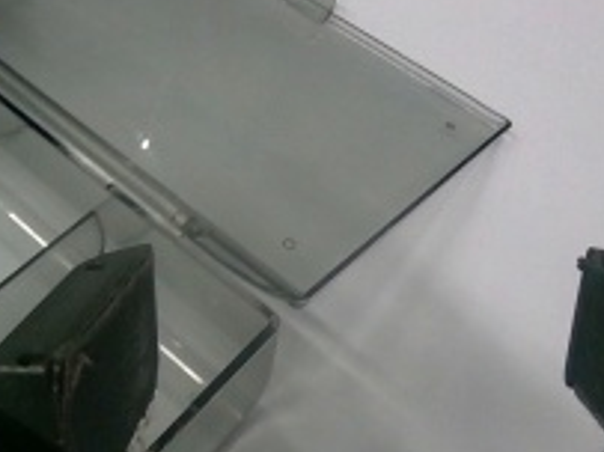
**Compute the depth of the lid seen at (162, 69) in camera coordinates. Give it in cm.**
23.3 centimeters.

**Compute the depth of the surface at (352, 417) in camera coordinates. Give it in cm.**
16.8 centimeters.

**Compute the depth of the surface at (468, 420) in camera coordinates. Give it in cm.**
17.1 centimeters.

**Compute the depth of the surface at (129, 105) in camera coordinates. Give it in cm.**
22.2 centimeters.

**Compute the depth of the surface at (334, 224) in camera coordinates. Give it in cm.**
20.2 centimeters.

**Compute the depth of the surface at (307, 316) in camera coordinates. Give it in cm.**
18.4 centimeters.

